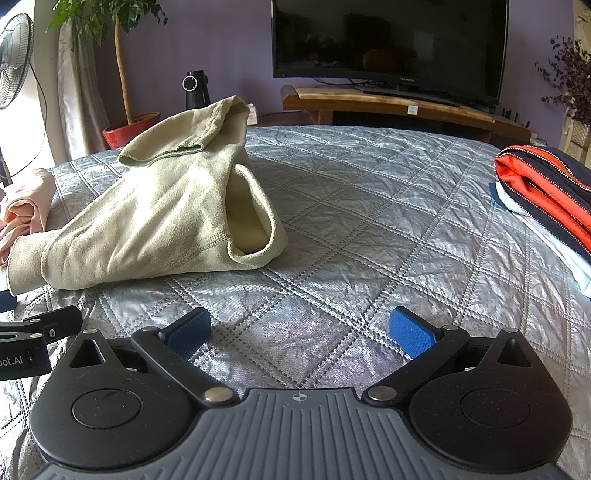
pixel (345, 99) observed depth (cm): 74.9
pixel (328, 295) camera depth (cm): 15.2
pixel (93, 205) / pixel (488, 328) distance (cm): 27.2
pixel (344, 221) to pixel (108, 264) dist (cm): 16.7
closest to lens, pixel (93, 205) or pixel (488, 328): pixel (488, 328)
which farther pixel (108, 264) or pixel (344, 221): pixel (344, 221)
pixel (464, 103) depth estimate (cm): 91.9
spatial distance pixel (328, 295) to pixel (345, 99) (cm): 77.7
